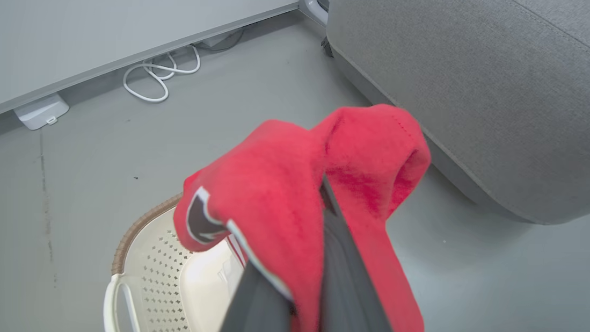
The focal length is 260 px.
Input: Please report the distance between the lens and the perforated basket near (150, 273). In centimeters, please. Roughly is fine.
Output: Roughly 36cm.
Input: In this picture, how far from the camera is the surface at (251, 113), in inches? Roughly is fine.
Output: Roughly 25in.
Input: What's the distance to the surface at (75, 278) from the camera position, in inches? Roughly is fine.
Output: Roughly 17in.
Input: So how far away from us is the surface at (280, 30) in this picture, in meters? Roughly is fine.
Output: Roughly 0.80m.
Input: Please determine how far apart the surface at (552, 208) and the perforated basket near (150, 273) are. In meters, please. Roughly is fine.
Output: Roughly 0.54m.
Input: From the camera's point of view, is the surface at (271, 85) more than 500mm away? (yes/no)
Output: Yes.
